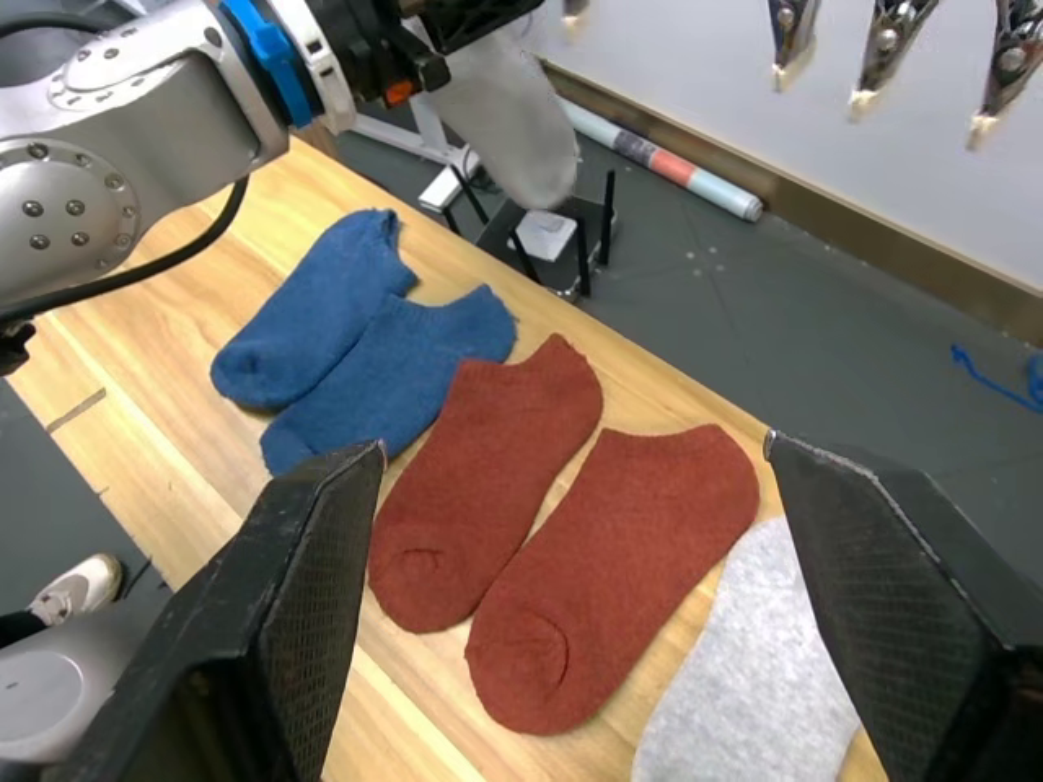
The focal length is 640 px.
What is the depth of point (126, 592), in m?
1.01
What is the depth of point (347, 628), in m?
0.08
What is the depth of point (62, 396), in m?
0.45
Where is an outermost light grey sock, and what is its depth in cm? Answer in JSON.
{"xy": [755, 707], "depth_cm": 29.9}
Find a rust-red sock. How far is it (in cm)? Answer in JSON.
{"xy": [654, 509], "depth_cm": 35.9}
